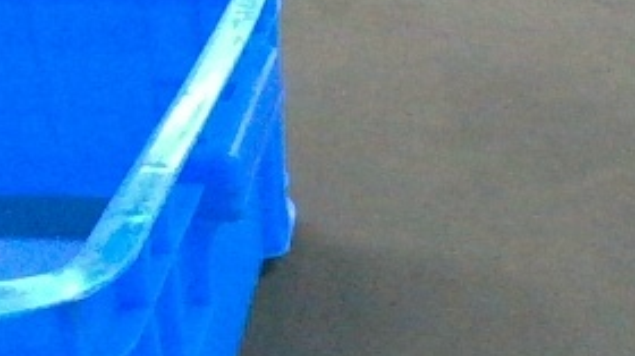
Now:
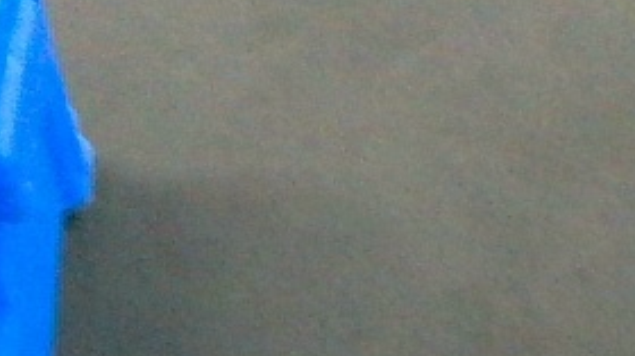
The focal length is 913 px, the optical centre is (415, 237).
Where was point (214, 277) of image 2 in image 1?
[388, 335]
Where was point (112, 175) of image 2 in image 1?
[309, 236]
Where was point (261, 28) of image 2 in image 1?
[464, 133]
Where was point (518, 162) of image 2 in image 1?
out of view
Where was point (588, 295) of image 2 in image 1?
out of view
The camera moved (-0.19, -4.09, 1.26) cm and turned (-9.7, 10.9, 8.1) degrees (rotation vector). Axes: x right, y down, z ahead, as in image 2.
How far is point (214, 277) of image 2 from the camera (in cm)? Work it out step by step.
Match in image 1: (388, 335)
Lens distortion: small
Corrected for the turn = (388, 335) rotated by (9.7, -10.9, -8.1) degrees = (215, 196)
Parallax in y = 196 - 277 = -81 px
Pixels from centre = 196 - 237 = -41 px
Depth = (focal length * move down - pixels from centre * move ahead) / parallax = (913 * (-4.09) - (-41) * 1.26) / (-81) = (-3734.17 - (-51.66)) / (-81) = -3682.51 / (-81) = 45.5 cm
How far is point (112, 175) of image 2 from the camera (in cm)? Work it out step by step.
Match in image 1: (309, 236)
Lens distortion: small
Corrected for the turn = (309, 236) rotated by (9.7, -10.9, -8.1) degrees = (114, 105)
Parallax in y = 105 - 175 = -70 px
Pixels from centre = 105 - 237 = -132 px
Depth = (focal length * move down - pixels from centre * move ahead) / parallax = (913 * (-4.09) - (-132) * 1.26) / (-70) = (-3734.17 - (-166.32)) / (-70) = -3567.85 / (-70) = 51.0 cm
